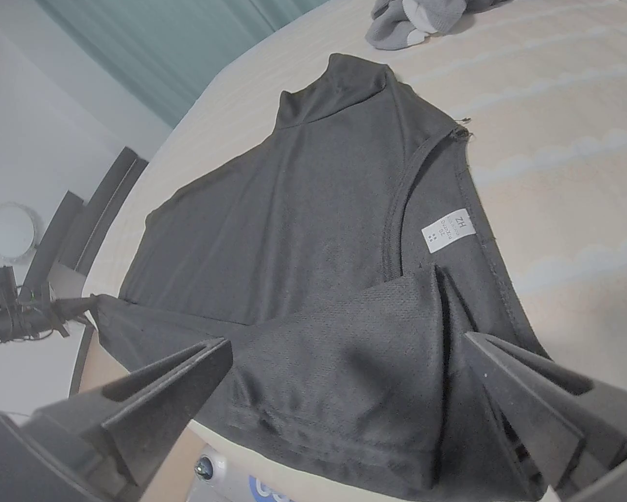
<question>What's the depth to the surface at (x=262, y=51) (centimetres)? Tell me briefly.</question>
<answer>It's about 85.7 cm away.</answer>
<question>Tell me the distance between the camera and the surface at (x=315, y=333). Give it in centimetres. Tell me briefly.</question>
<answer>Roughly 15.7 cm from the viewpoint.</answer>
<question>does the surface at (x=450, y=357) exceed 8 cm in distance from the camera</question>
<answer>Yes.</answer>
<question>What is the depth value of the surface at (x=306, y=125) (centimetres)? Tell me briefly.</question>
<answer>I'd estimate 29.2 cm.</answer>
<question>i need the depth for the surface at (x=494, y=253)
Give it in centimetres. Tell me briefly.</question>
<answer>That's 12.4 cm.</answer>
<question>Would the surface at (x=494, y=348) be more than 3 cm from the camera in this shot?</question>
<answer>Yes.</answer>
